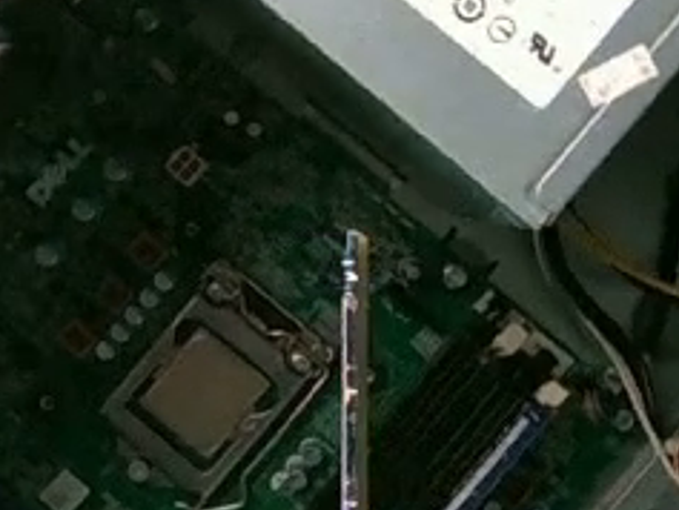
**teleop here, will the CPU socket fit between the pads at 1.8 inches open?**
No

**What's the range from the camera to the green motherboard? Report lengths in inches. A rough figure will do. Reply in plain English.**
It's roughly 15 inches from the lens.

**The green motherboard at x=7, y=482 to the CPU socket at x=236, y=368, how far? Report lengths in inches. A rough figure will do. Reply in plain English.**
Roughly 3 inches in a straight line.

